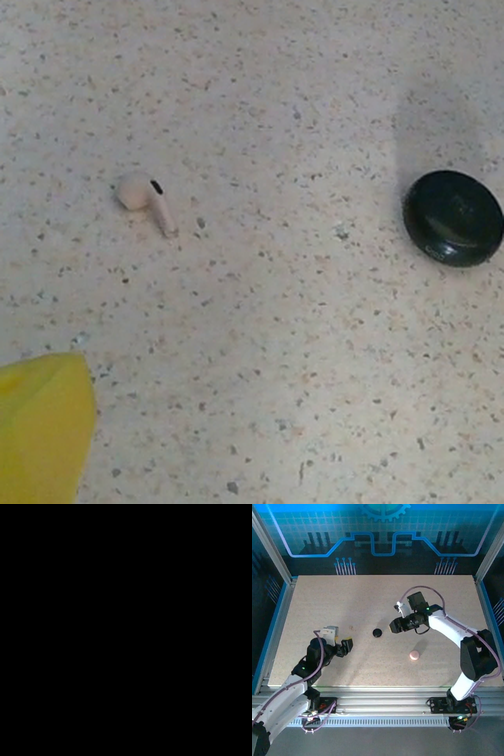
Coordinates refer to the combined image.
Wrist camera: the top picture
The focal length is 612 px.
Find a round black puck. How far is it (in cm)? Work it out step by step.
Pixel: (456, 216)
Edge pixels: (406, 195), (499, 242)
Apparent span = √((499 - 406)² + (242 - 195)²) = 104 px
Actual span ≈ 4.8 cm
Depth = focal length × actual span / apparent span = 612 × 4.8 / 104 = 28.2 cm
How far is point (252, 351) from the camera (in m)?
0.236
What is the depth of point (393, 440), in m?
0.228
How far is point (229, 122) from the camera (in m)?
0.306
